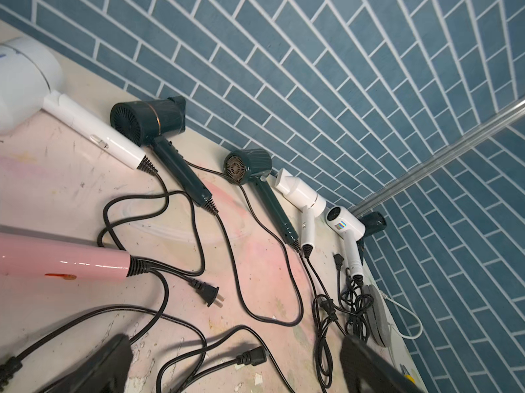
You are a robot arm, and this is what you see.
is the pink dryer at column 31, row 262 more right than the gripper fingers
Answer yes or no.
Answer:
no
What forward distance along the tool axis separates the fingertips from the pink dryer at column 31, row 262, in centimetres?
Answer:
9.0
